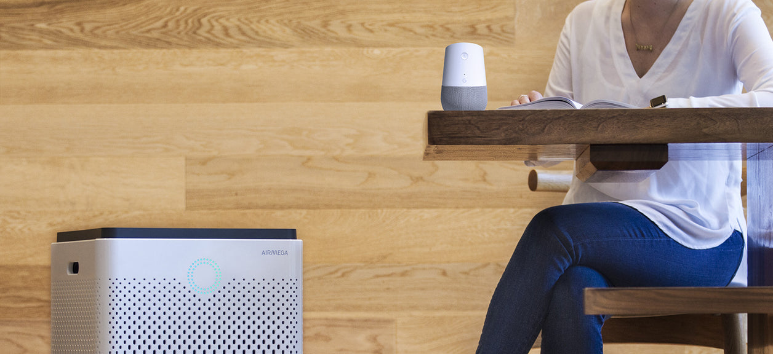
- Tell me the distance between the camera and the open book.
- about 223 cm
- Tell me the distance between the camera and the smart speaker at pixel [464, 78].
- about 236 cm
- how long is the smart speaker at pixel [464, 78] actually, not in the image
- about 14 cm
- What does the smart speaker at pixel [464, 78] measure across?
- about 9 cm
- I'm curious how long the open book is.
- about 28 cm
